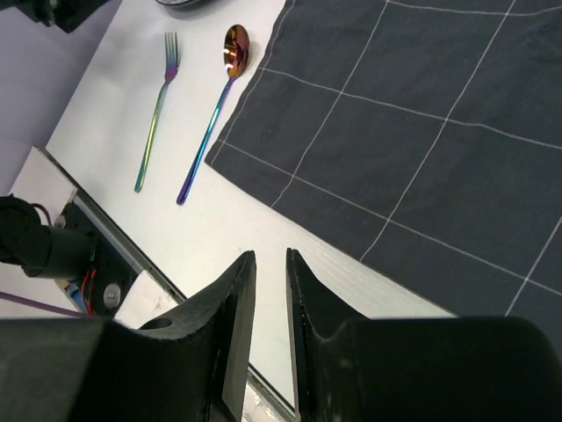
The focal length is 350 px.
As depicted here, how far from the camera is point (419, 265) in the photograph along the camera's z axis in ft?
0.820

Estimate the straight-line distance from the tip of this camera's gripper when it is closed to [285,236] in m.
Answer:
0.164

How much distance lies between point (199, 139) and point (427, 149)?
0.819 ft

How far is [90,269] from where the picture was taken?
16.91 inches

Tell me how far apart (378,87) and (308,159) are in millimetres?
85

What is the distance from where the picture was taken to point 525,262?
21.8 centimetres

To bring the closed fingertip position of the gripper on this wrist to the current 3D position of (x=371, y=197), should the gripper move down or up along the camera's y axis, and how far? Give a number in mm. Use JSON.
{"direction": "up", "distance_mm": 32}

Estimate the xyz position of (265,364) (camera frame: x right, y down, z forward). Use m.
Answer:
(-0.015, 0.129, 0.296)

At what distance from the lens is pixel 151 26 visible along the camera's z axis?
50.4 cm

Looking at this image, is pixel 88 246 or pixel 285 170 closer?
pixel 285 170

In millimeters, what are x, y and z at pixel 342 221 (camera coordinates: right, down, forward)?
(49, 7, 288)

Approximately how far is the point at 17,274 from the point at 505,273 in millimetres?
647

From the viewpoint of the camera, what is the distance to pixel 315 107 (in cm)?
32.4

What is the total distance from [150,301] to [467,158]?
1.093 feet

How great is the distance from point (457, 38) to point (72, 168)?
0.534m

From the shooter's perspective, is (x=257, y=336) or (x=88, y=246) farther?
(x=88, y=246)

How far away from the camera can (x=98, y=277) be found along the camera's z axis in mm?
428

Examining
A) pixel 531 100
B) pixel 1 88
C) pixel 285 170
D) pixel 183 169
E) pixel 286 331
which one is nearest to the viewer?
pixel 531 100

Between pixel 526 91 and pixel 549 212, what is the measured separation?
0.280 feet

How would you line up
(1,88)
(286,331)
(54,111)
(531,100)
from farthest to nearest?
(54,111)
(1,88)
(286,331)
(531,100)

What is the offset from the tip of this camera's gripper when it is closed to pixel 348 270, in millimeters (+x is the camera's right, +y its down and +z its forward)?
(57, 26, 128)

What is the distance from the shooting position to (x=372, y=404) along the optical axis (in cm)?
2.9

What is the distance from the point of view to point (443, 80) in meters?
0.267

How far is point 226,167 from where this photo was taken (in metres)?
0.365

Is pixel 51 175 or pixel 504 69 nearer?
pixel 504 69

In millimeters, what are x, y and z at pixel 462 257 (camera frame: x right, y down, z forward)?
(123, 30, 237)

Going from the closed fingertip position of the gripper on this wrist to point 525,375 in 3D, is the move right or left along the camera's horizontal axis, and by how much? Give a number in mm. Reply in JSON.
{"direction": "right", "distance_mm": 27}
